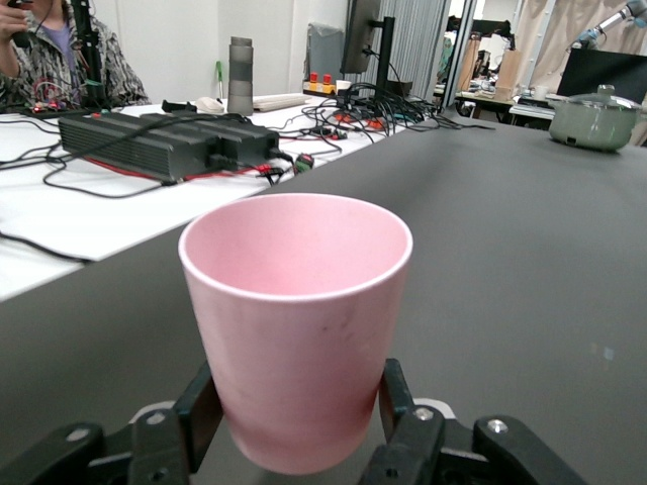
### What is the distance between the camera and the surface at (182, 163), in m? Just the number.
0.587

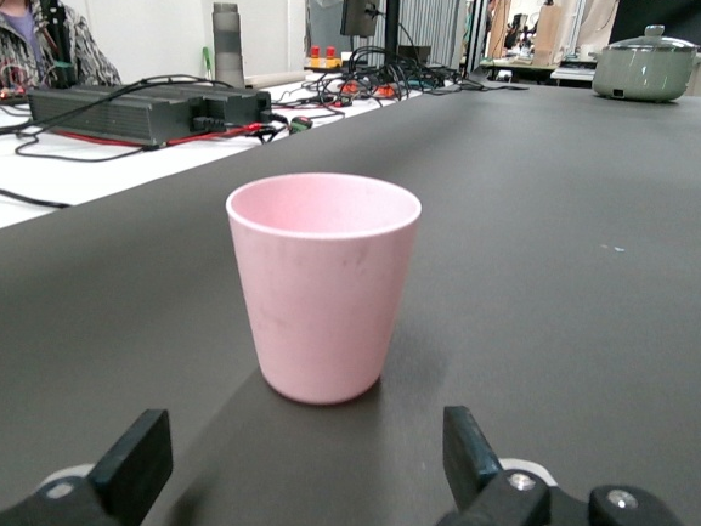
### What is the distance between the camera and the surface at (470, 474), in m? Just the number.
0.121

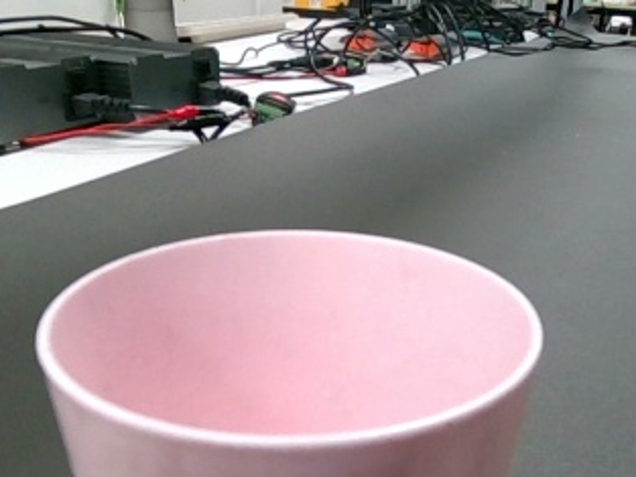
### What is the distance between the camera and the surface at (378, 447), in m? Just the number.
0.089

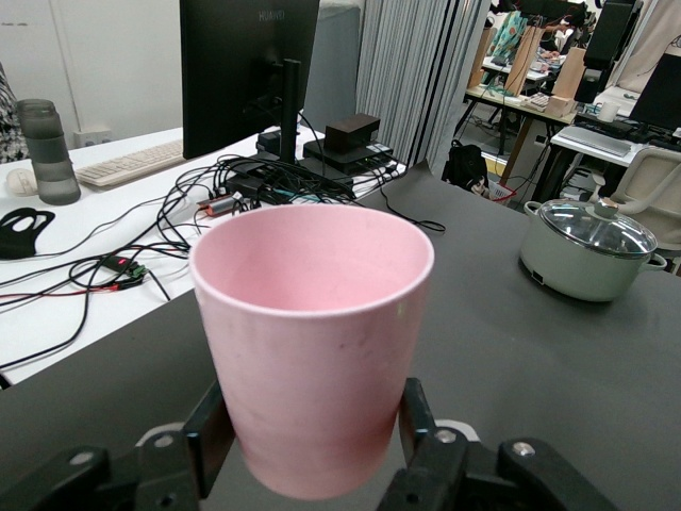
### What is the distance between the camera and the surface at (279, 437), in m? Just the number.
0.119

